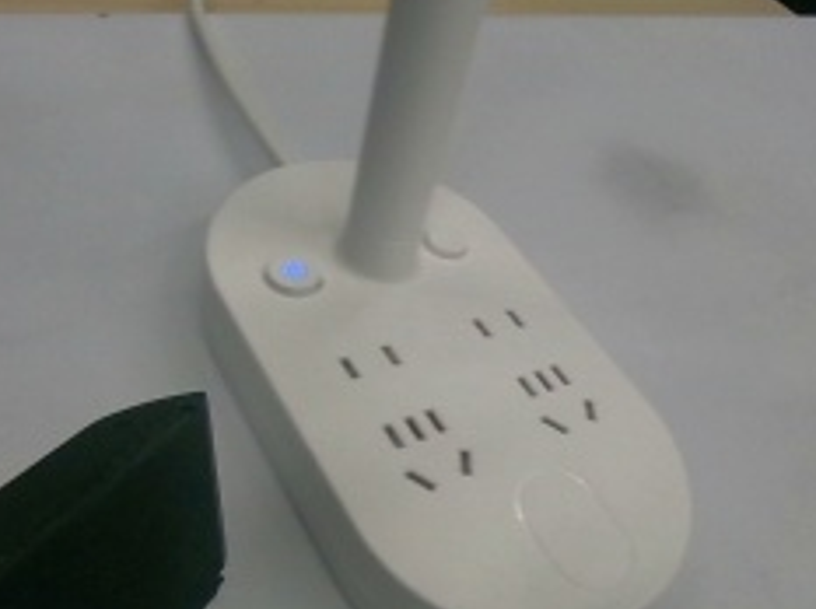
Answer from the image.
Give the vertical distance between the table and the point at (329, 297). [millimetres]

31 millimetres

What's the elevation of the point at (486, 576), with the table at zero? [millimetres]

32 millimetres

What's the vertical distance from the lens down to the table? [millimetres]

191 millimetres

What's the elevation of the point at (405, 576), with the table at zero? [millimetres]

32 millimetres

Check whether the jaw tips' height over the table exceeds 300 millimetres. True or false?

False

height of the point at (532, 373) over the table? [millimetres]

30 millimetres

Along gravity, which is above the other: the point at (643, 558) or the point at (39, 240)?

The point at (643, 558)

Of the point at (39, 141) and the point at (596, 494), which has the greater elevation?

The point at (596, 494)

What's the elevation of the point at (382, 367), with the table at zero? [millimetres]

31 millimetres

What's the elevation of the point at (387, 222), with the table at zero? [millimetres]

53 millimetres

